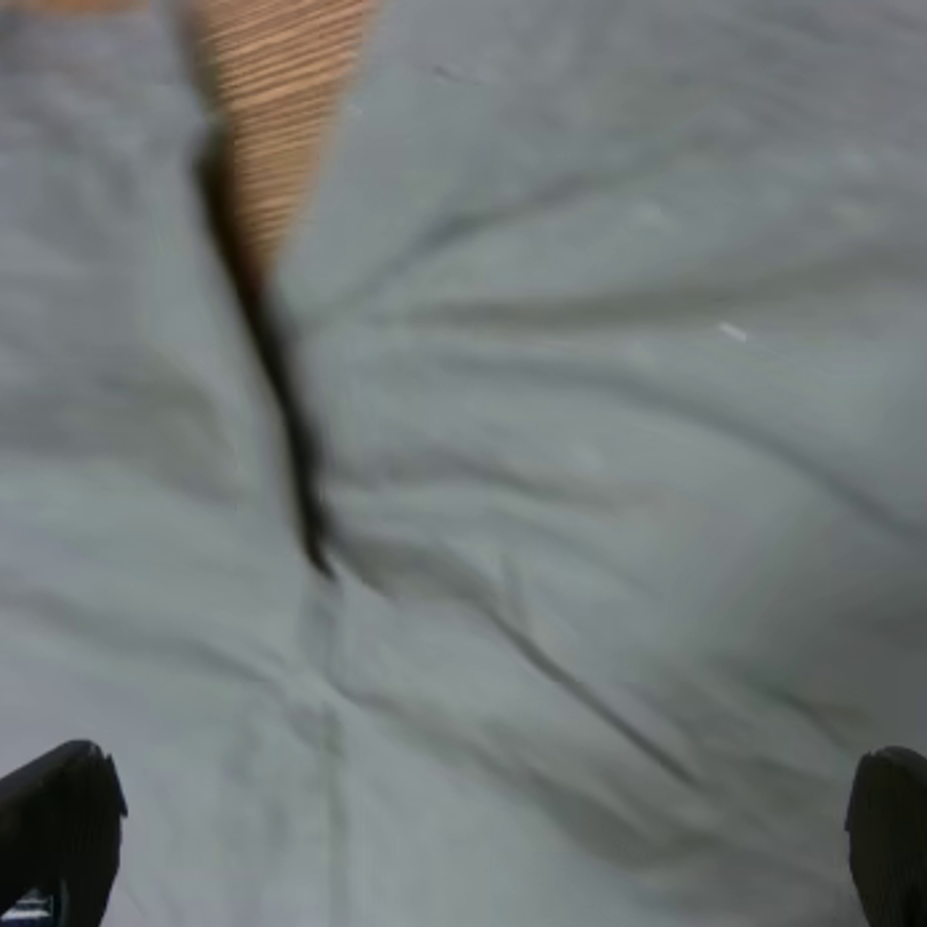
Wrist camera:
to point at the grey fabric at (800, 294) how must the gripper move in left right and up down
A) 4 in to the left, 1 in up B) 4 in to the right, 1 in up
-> B) 4 in to the right, 1 in up
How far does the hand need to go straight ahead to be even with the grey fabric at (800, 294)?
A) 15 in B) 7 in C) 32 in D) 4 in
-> B) 7 in
